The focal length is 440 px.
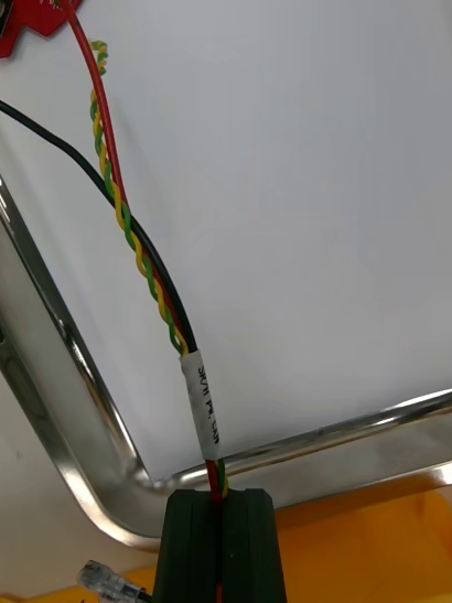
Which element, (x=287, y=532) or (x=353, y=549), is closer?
(x=353, y=549)

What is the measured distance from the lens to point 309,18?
159mm

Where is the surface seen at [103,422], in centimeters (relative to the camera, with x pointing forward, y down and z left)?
(21.1, 5.9, 6.0)

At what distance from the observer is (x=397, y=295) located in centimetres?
18.9

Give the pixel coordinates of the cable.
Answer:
(130, 241)

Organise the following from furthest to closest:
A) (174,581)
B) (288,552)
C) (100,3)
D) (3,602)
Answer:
(3,602) → (288,552) → (100,3) → (174,581)

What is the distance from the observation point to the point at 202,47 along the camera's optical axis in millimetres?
164

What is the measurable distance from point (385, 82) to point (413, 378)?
127 millimetres

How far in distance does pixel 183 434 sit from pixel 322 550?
0.086 metres

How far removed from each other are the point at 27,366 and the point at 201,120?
0.124 m

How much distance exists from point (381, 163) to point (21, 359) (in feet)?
0.549

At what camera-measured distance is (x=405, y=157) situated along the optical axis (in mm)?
171

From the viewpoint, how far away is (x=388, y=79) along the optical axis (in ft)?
0.536

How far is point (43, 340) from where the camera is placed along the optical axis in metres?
0.191

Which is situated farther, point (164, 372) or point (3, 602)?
point (3, 602)

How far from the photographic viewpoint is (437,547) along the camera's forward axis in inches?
7.45

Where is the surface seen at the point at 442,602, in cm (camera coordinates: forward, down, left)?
(15.8, 10.8, -7.7)

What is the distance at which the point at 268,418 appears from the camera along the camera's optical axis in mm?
211
